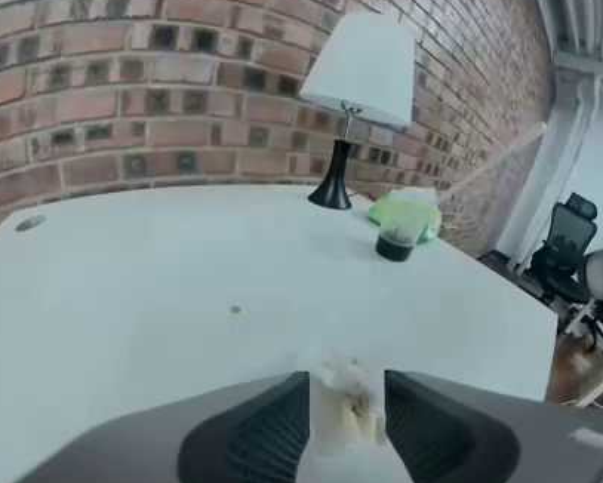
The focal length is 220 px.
If I'm looking through this camera, how far away is the cup? Use a full sentence. Answer 'None' if you can't see it.
The z-distance from the camera to the cup is 27.6 centimetres.
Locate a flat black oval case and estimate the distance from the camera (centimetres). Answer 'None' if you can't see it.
None
